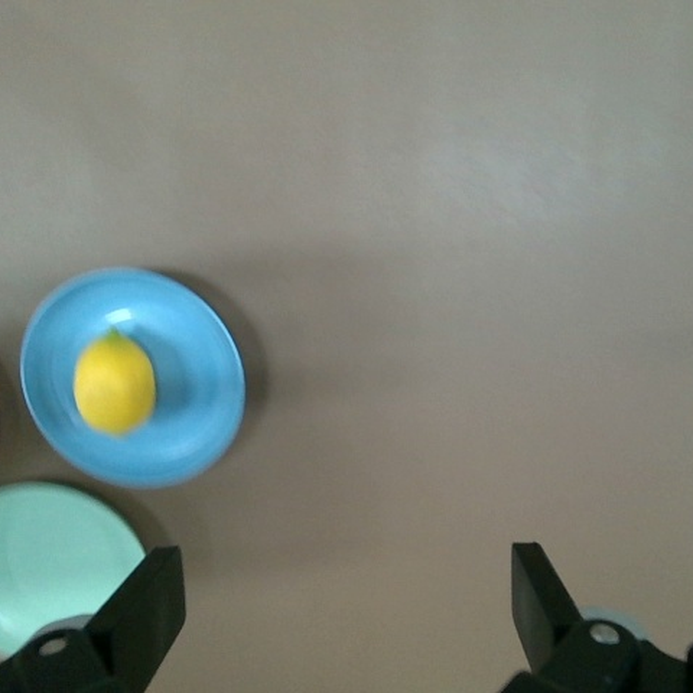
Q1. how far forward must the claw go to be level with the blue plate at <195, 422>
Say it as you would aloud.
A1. Thirty-five centimetres.

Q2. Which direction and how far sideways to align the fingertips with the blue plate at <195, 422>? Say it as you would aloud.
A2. Left: sixteen centimetres.

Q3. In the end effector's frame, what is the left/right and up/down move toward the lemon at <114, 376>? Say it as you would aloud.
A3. Left: twenty-one centimetres, up: zero centimetres.

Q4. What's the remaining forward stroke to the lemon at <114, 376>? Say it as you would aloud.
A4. Twenty-nine centimetres.

